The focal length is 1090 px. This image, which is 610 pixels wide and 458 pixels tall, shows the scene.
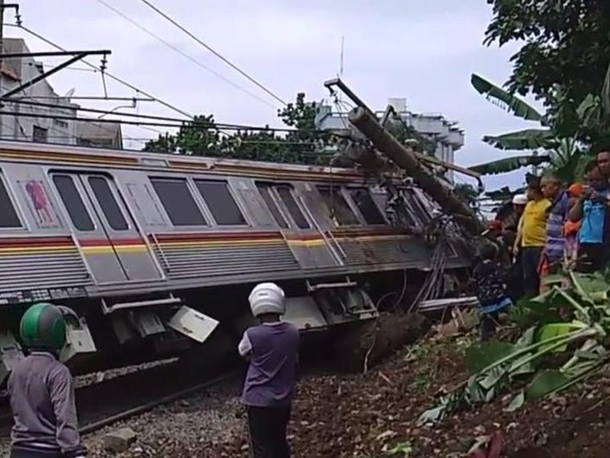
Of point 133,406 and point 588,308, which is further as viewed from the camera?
point 133,406

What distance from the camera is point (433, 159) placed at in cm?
1682

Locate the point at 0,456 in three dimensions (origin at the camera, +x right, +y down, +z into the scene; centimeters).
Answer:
(-265, 198, 940)

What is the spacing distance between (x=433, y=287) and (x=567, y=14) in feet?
24.9

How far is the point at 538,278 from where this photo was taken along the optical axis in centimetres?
1033

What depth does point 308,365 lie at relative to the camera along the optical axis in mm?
15206

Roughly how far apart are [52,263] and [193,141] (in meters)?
16.9

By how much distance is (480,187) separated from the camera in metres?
16.9

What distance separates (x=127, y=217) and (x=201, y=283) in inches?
45.8

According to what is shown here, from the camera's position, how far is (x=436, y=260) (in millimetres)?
16802

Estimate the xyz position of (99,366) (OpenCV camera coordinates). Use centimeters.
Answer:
(-236, 158, 1242)

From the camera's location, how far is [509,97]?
1144 centimetres

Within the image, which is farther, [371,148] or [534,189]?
[371,148]

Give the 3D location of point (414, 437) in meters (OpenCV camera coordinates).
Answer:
(0.75, 1.42, 7.43)

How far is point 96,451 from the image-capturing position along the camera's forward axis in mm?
9525

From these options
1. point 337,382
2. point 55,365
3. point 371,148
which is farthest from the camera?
point 371,148

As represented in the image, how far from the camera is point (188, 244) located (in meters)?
12.6

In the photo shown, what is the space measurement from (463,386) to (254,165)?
296 inches

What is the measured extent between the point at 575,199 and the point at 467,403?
2462 millimetres

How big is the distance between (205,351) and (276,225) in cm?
188

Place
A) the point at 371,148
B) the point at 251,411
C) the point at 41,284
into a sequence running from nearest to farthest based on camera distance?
1. the point at 251,411
2. the point at 41,284
3. the point at 371,148

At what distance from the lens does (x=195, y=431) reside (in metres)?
10.5

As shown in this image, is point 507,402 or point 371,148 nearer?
point 507,402
